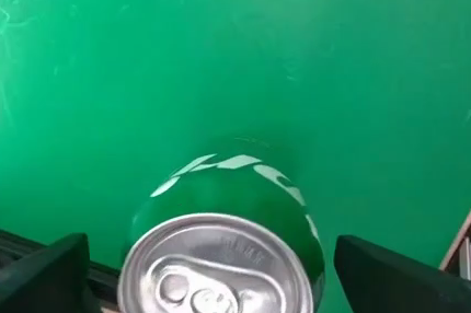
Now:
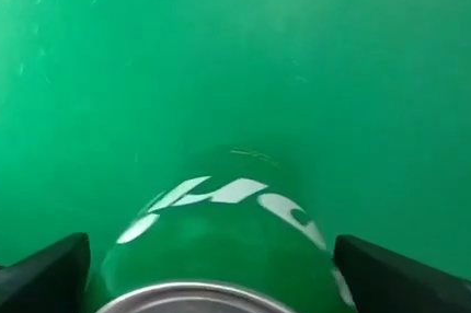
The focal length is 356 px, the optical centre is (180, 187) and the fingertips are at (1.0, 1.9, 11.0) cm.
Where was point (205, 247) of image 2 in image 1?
[212, 193]
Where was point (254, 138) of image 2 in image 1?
[253, 129]
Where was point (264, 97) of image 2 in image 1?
[263, 94]
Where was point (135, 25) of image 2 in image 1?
[154, 34]
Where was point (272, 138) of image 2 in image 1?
[268, 129]
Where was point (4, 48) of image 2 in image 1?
[42, 53]
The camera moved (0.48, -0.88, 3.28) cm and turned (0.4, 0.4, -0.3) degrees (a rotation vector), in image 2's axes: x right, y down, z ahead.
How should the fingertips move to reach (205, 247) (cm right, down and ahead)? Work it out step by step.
Same point in image 1: (212, 193)
Lens distortion: small
Without the rotation = (212, 193) rotated by (-0.4, -0.4, 0.3) degrees = (209, 196)
Parallax in y = 196 - 247 = -51 px
Pixels from centre = 196 - 187 = 9 px
Depth = (focal length * move down - pixels from centre * move ahead) / parallax = (356 * (-0.88) - 9 * 3.28) / (-51) = (-313.28 - 29.52) / (-51) = -342.8 / (-51) = 6.7 cm
Right of the camera = (x - centre x) * depth / focal length = (205 - 180) * 6.7 / 356 = 0.5 cm
Down from the camera = (y - centre y) * depth / focal length = (247 - 187) * 6.7 / 356 = 1.1 cm
Offset = (right, down, depth) - fingertips = (0.5, 1.1, 6.7) - (1.0, 1.9, 11.0) = (-0.5, -0.8, -4.3) cm
Between the fingers? no
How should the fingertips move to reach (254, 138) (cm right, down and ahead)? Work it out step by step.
Same point in image 1: (253, 129)
Lens distortion: small
Without the rotation = (253, 129) rotated by (-0.4, -0.4, 0.3) degrees = (251, 132)
Parallax in y = 132 - 138 = -6 px, too small to triangulate
Depth by eye: about 16.6 cm
Right of the camera = (x - centre x) * depth / focal length = (254 - 180) * 16.6 / 356 = 3.5 cm
Down from the camera = (y - centre y) * depth / focal length = (138 - 187) * 16.6 / 356 = -2.3 cm
Offset = (right, down, depth) - fingertips = (3.5, -2.3, 16.6) - (1.0, 1.9, 11.0) = (2.5, -4.2, 5.6) cm
Between the fingers? no
